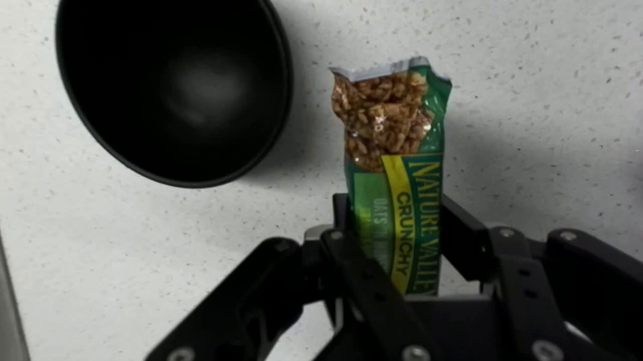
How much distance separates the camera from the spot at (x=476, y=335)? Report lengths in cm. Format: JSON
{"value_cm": 8.6}

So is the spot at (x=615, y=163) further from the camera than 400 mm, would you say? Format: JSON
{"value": false}

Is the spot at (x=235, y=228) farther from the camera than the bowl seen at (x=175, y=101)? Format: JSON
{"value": true}

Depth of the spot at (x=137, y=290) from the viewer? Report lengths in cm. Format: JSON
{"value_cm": 32.4}

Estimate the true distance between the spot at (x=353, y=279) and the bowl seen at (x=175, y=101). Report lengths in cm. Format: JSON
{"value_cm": 19.6}

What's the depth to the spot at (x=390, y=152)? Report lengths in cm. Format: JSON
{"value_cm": 14.2}

